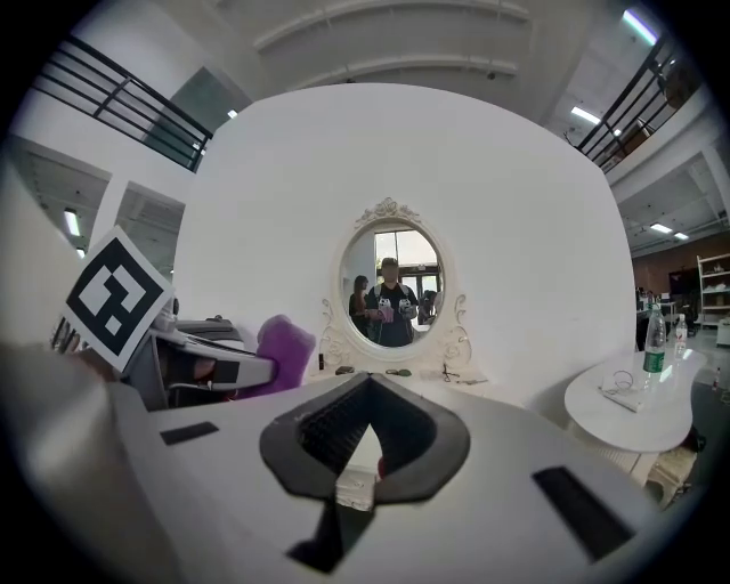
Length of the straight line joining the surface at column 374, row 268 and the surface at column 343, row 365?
Straight line: 453 millimeters.

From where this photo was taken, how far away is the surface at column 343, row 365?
Estimated at 722 millimeters.

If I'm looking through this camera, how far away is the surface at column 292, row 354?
Looks like 176 millimeters.

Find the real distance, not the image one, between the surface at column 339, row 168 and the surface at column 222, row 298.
roughly 985 millimeters

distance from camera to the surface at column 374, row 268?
That's 766 millimeters.

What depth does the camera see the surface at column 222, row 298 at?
It's roughly 845 millimeters from the lens.

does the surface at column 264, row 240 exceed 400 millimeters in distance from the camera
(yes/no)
Yes.

